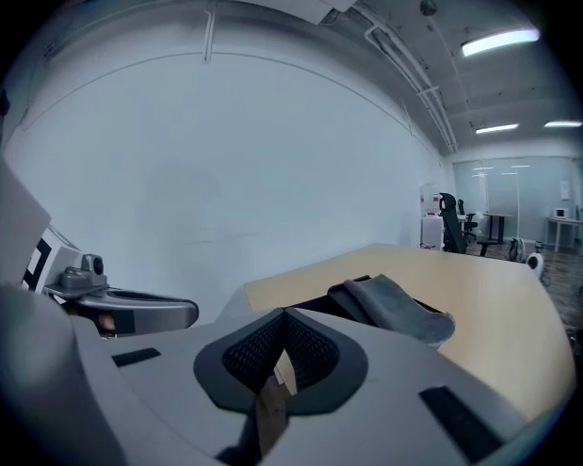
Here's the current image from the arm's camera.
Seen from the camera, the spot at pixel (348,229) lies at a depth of 89 cm.
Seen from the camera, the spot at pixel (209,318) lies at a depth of 56 cm.
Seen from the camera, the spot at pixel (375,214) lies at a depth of 103 cm.
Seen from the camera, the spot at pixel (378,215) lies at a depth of 105 cm.
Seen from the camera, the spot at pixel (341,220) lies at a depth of 87 cm.
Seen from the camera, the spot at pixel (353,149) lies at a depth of 91 cm.
